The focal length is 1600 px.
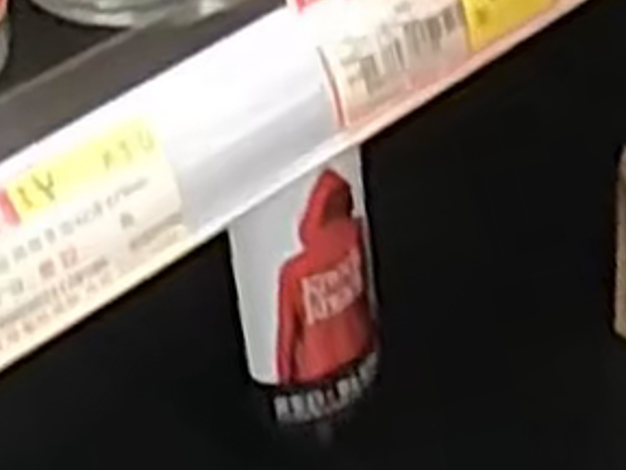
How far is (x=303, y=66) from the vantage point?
0.332 m

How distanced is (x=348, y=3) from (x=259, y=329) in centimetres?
28.9

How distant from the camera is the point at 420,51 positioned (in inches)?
13.75

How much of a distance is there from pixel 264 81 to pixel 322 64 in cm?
1.5

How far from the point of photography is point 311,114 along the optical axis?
335 mm

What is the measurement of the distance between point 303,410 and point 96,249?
13.48 inches

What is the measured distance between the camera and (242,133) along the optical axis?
0.326 metres

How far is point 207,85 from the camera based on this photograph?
0.320 m

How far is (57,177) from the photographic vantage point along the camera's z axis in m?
0.301

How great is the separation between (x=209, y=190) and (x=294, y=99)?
0.027 meters

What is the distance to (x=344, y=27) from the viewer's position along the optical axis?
33.8cm

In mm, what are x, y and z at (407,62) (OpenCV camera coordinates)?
(21, -38, 348)

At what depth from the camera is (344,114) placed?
1.116ft

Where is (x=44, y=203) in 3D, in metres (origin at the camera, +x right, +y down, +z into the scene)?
(-0.050, -0.006, 0.300)

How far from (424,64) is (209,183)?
0.060 metres

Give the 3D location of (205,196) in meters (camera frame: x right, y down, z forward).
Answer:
(-0.022, -0.008, 0.322)

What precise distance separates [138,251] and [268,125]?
3.9cm

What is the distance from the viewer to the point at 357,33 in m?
0.340
